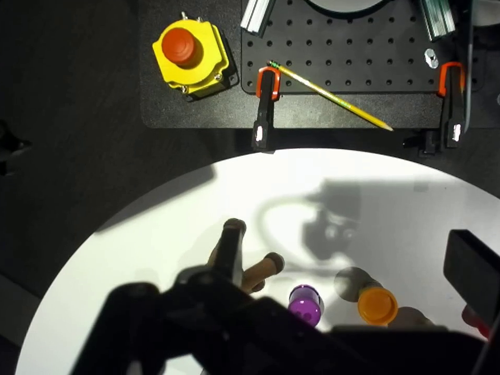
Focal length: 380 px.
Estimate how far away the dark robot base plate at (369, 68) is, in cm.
48.7
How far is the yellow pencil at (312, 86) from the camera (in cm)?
49.9
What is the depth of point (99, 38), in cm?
136.0
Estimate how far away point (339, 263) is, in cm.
55.9
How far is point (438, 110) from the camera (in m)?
0.49
